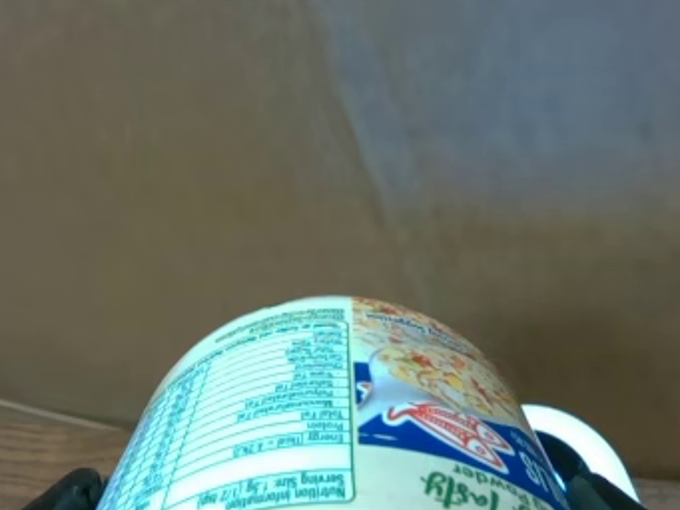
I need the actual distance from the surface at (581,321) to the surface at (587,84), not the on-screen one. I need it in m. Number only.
0.079
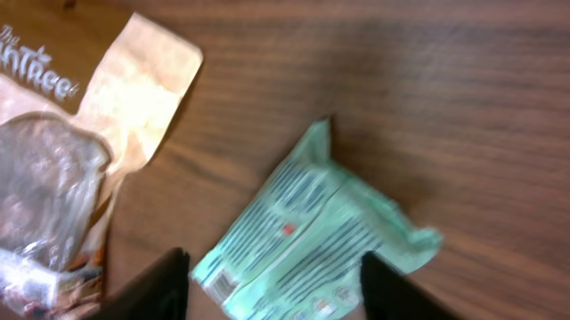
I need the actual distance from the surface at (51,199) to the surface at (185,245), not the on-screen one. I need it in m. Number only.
0.086
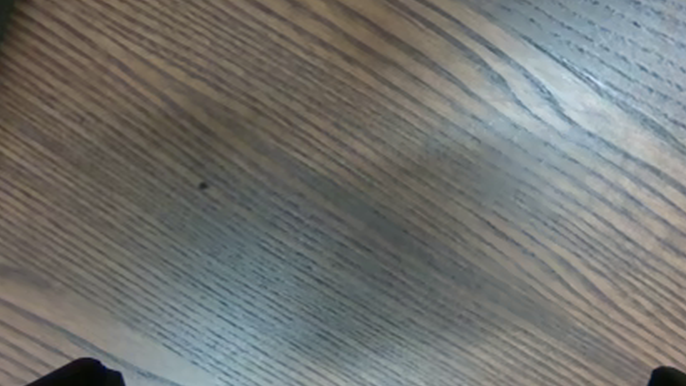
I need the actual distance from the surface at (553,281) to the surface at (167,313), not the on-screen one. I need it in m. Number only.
0.142
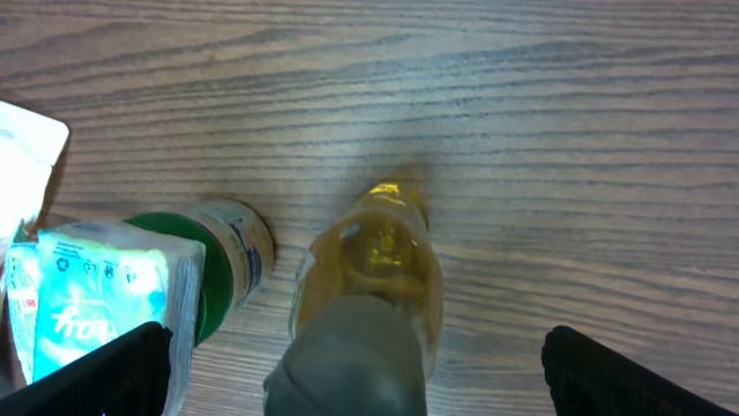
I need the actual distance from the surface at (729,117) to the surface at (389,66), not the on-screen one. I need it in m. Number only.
0.185
